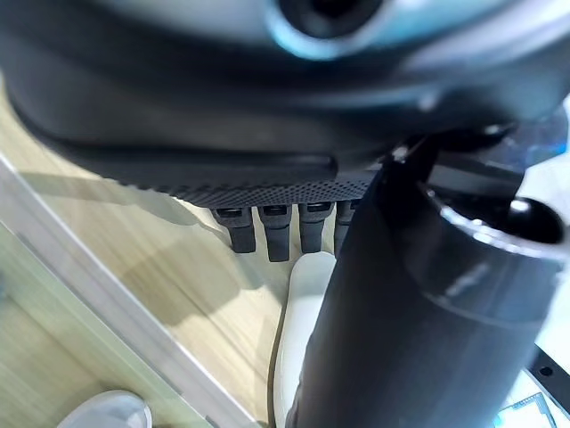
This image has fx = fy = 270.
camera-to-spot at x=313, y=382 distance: 8.5 centimetres
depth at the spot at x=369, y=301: 6.8 centimetres
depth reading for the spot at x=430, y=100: 5.2 centimetres
